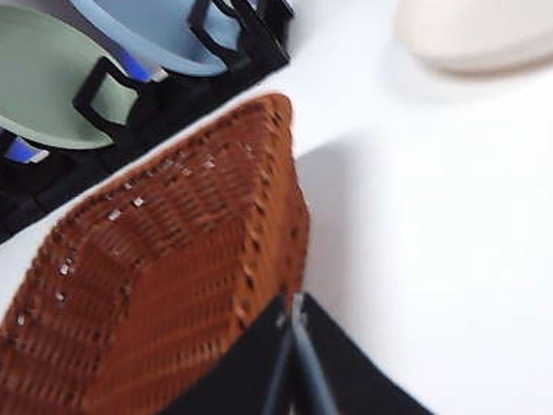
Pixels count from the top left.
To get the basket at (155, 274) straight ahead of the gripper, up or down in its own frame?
It's down in the gripper's frame.
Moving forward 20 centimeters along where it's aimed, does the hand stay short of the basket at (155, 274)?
Yes
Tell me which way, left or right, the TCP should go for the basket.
I'm going with left.
